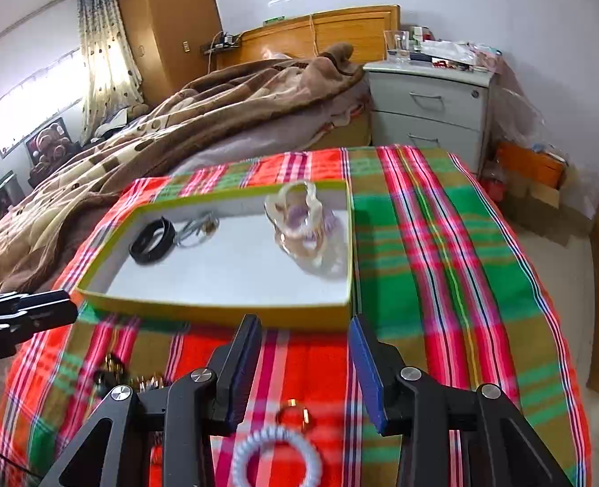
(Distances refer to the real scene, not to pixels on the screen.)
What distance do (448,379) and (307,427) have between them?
3.64 inches

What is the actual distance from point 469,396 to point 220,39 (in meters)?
2.196

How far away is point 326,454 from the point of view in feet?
0.404

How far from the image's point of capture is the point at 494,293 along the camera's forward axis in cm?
17.5

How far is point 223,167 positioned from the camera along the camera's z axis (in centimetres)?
42.1

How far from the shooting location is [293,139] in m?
0.696

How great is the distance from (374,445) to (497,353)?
0.337 ft

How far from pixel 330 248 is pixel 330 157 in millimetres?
182

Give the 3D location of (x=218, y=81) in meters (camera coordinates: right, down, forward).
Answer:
(-0.431, -0.862, 1.240)

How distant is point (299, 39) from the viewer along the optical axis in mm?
1212

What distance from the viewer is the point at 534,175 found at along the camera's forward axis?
0.708 m

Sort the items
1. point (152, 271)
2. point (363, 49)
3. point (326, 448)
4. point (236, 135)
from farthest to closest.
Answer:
1. point (363, 49)
2. point (236, 135)
3. point (152, 271)
4. point (326, 448)

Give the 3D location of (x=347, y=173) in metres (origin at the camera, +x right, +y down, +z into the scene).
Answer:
(0.060, -0.088, 0.339)

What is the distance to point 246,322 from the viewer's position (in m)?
0.105

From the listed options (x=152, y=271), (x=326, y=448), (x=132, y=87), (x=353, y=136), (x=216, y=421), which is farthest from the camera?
(x=132, y=87)

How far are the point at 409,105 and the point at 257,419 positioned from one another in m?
0.875

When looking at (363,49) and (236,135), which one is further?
(363,49)

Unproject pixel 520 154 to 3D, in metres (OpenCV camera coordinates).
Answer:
(0.791, -0.329, 0.714)

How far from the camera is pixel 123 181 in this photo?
1.735 feet

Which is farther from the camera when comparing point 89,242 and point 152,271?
point 89,242

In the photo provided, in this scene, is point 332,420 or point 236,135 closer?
point 332,420

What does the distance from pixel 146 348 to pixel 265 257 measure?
13.5cm

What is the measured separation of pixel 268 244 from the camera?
26.2cm
